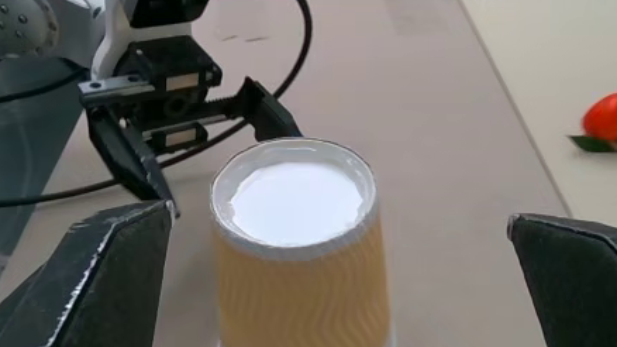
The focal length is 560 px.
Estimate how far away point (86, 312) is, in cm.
6.4
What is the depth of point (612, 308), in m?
0.07
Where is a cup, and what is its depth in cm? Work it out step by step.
Pixel: (304, 309)
Edge pixels: (218, 287), (384, 277)
Size in pixels = √((384 - 218)² + (287 - 277)²) = 166 px
Actual size ≈ 6.7 cm
Distance = focal length · actual size / size in pixels = 560 · 6.7 / 166 = 22.6 cm
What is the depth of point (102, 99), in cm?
29.0
